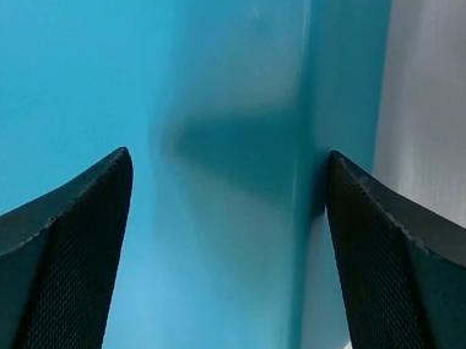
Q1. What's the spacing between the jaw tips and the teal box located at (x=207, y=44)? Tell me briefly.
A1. Around 37 millimetres to the teal box located at (x=207, y=44).

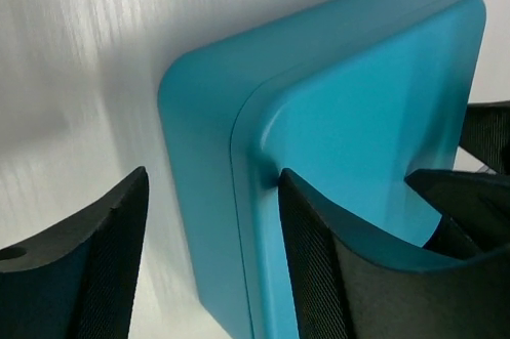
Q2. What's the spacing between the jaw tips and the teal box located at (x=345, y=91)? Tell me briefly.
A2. Around 63 millimetres to the teal box located at (x=345, y=91).

